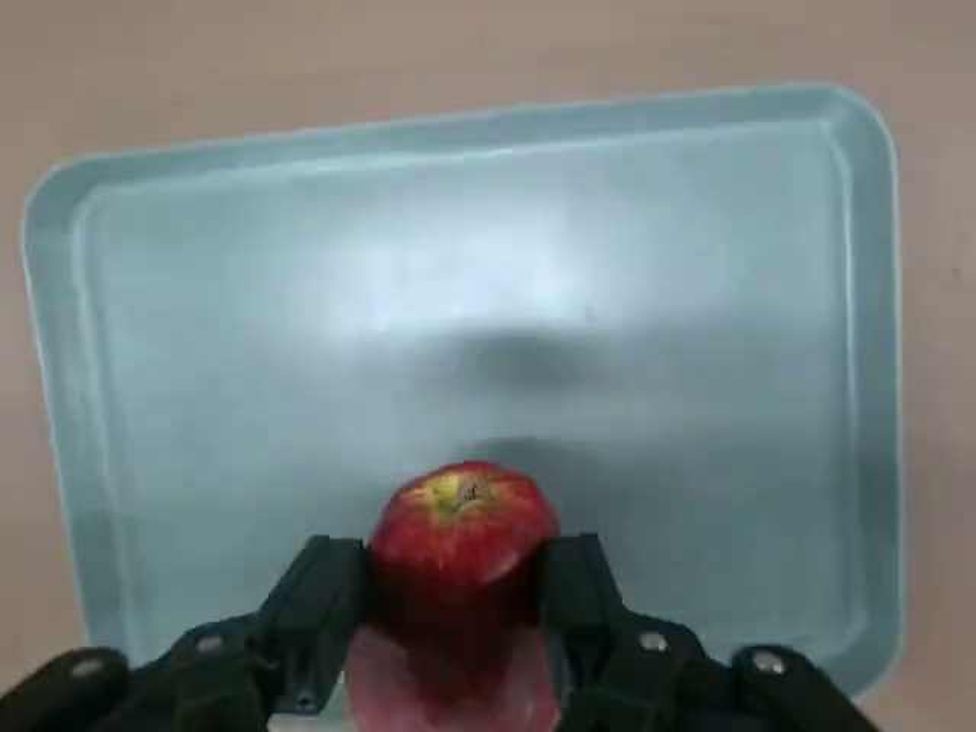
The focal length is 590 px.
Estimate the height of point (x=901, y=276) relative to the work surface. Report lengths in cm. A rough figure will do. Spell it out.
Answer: zero centimetres
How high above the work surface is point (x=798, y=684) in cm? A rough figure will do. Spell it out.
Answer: seventeen centimetres
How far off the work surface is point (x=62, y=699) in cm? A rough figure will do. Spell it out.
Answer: eighteen centimetres
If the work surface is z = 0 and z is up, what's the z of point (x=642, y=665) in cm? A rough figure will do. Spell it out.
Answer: sixteen centimetres
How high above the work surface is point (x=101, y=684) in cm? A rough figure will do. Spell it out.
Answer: seventeen centimetres
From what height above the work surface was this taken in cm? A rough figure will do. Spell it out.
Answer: twenty-five centimetres
